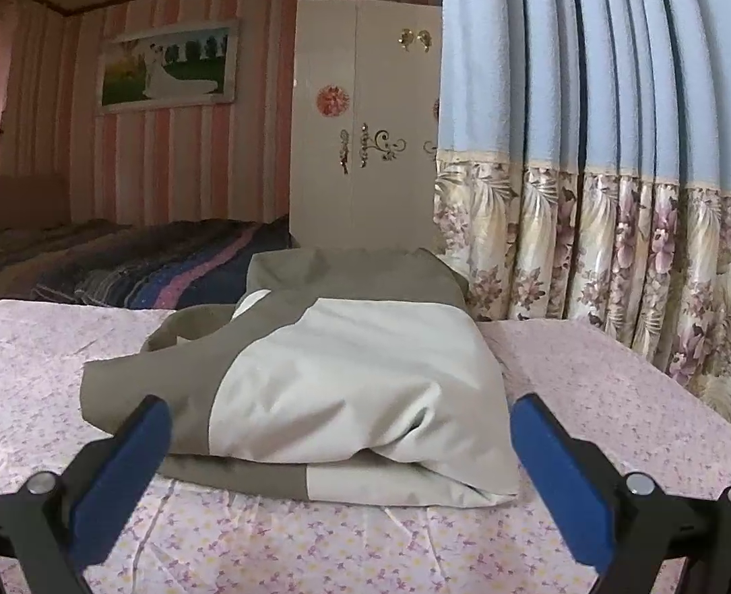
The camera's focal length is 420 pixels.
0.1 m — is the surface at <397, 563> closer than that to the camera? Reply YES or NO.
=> NO
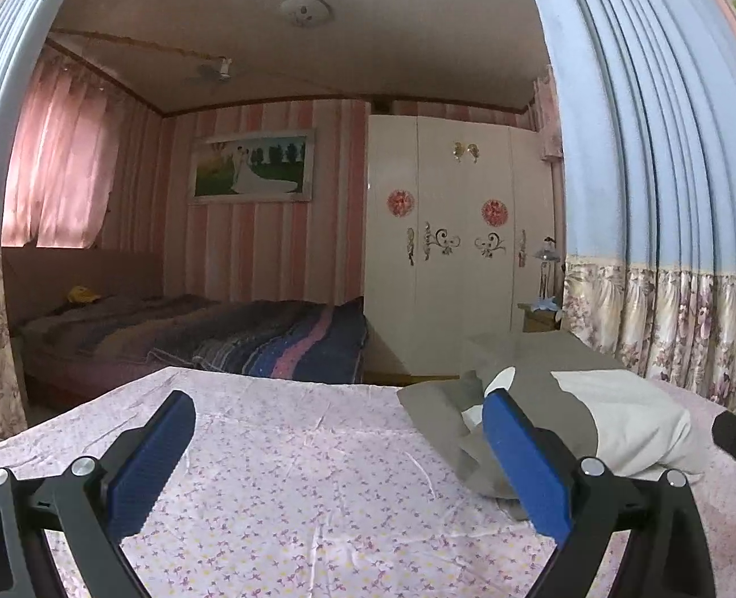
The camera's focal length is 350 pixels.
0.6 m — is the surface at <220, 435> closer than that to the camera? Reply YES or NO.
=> YES
